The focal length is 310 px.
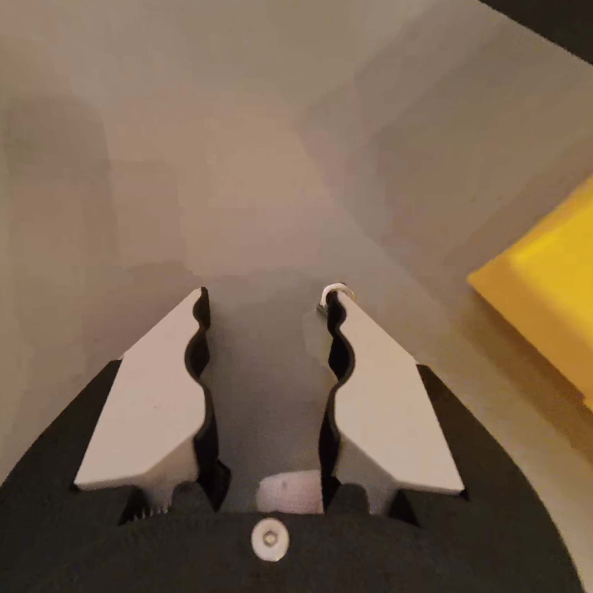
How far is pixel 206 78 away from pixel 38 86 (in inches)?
3.90

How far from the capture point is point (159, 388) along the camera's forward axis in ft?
0.253

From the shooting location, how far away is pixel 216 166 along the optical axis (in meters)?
0.176

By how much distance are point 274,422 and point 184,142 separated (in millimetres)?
159

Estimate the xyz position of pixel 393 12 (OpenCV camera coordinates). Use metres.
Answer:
(0.055, -0.165, 0.207)

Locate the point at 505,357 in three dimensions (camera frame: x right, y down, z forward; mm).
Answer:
(98, 30, 157)

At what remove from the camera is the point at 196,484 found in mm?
55

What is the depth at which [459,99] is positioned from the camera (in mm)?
194

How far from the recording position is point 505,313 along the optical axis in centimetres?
13.7

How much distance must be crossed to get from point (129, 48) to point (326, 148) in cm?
13.4

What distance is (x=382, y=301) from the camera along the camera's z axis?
0.528 feet

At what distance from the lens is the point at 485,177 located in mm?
182

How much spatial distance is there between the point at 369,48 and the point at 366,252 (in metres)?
0.125

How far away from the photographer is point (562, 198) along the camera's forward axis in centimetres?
18.0

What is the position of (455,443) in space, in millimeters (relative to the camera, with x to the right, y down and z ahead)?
(35, 33, 70)

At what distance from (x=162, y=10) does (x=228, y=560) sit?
10.81 inches

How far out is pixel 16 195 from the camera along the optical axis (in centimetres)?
16.5
